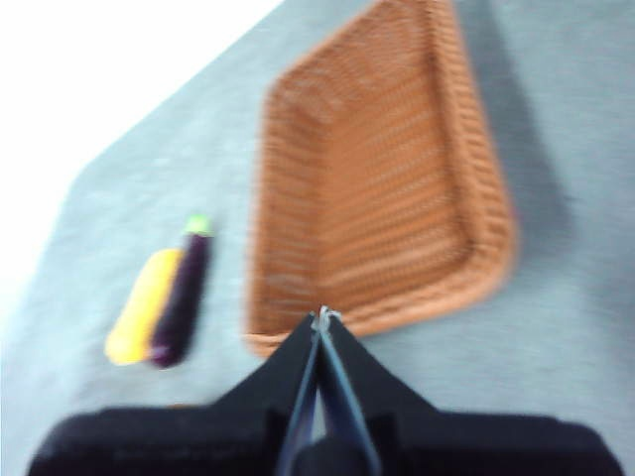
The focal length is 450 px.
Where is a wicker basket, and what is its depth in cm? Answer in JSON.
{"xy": [384, 225], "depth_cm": 34.0}
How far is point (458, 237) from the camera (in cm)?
29.7
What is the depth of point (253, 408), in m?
0.077
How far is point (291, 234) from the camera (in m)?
0.366
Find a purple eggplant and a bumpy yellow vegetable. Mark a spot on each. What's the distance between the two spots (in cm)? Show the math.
Purple eggplant: at (177, 321), depth ≈ 44.8 cm
Bumpy yellow vegetable: at (129, 337), depth ≈ 44.4 cm
Gap across the image ≈ 4.7 cm
Depth gap = 44.8 - 44.4 = 0.4 cm
Straight-line distance = √(gap across the image² + depth gap²) = √(4.7² + 0.4²) = 4.7 cm
